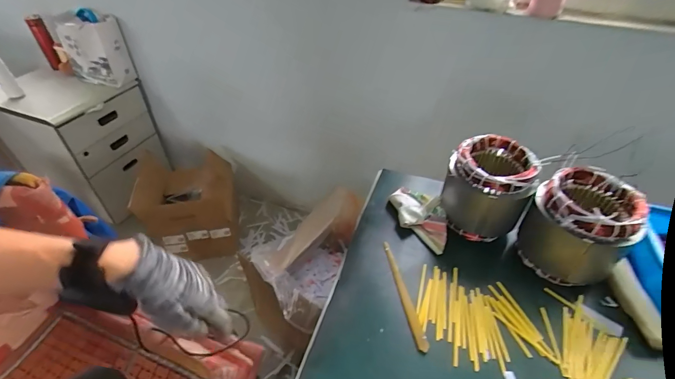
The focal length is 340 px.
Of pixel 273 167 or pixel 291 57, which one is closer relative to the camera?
pixel 291 57

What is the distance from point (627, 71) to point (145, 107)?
171.3 centimetres

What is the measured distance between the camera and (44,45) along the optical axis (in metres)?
1.403

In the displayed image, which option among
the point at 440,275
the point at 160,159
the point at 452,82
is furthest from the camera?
the point at 160,159

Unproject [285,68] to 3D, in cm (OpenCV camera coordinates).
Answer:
(-20.6, -47.6, 135.7)

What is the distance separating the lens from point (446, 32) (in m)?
1.056

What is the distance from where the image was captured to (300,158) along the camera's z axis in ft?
5.161

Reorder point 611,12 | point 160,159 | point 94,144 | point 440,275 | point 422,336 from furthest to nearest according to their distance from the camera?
1. point 160,159
2. point 94,144
3. point 611,12
4. point 440,275
5. point 422,336

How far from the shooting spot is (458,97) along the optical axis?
1233mm

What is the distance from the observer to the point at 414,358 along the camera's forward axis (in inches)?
20.34

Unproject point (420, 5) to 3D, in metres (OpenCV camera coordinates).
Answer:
(0.231, -0.515, 0.963)

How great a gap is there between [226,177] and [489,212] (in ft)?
4.036

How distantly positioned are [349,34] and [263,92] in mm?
521

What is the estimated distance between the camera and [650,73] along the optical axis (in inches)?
35.98

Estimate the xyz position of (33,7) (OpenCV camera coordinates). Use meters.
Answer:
(-1.179, -0.707, 1.337)

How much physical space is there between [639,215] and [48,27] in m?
1.906

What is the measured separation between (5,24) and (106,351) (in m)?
1.519

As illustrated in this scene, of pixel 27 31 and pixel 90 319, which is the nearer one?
pixel 90 319

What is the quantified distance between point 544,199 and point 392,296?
302mm

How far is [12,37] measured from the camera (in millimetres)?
1433

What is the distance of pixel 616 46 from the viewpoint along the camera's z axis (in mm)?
888

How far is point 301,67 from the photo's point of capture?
132.9 cm

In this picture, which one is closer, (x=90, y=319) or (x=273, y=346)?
(x=90, y=319)
